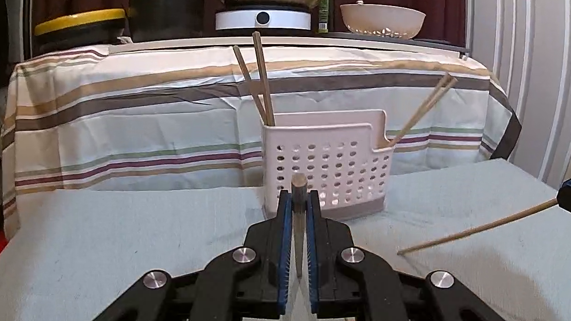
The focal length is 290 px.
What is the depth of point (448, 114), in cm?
62.1
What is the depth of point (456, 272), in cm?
27.8
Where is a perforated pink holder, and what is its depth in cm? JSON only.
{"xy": [341, 159], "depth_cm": 36.5}
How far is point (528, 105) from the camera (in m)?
0.788
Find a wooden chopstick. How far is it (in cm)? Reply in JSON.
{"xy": [457, 236], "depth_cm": 33.2}
